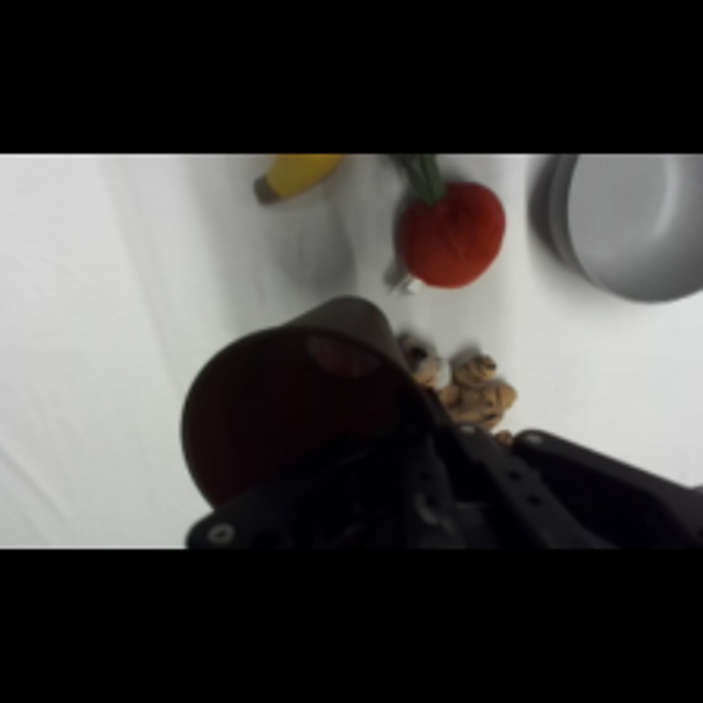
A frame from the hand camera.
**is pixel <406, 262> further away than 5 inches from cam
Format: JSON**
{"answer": true}

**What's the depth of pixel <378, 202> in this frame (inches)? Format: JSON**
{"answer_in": 12.6}

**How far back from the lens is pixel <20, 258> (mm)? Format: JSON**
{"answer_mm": 304}

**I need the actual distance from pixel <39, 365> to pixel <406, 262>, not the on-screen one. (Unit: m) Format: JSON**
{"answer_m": 0.328}

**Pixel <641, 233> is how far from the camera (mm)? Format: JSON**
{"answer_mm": 350}

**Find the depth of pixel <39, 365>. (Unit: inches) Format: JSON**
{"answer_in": 13.0}

